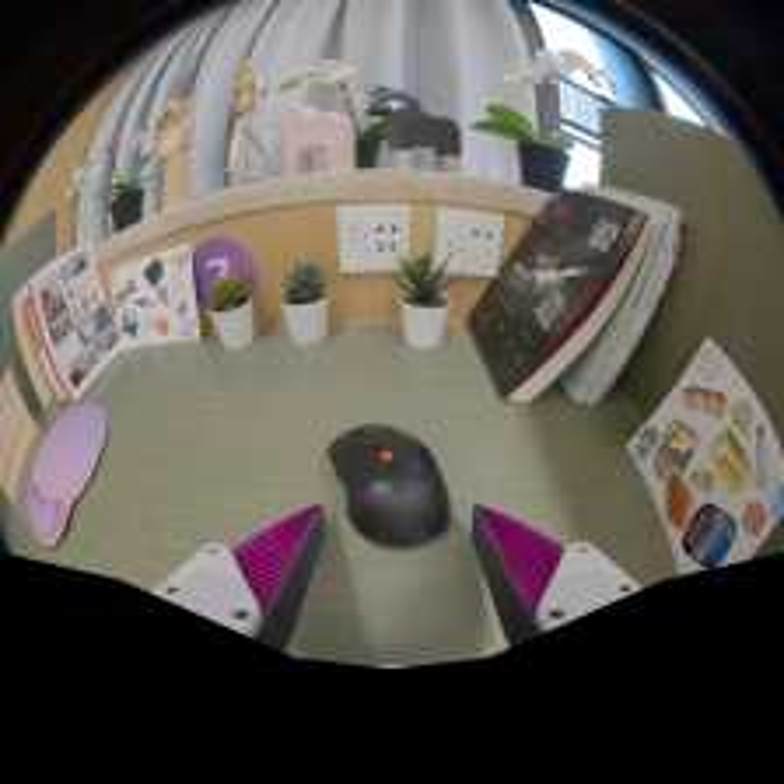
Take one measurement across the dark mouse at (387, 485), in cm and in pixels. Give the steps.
True size ≈ 6.1 cm
Endpoints: (347, 498), (437, 470)
Size in the image = √((437 − 347)² + (498 − 470)²) = 94 px
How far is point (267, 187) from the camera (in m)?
0.295
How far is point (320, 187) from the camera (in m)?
0.303
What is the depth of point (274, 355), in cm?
36.0
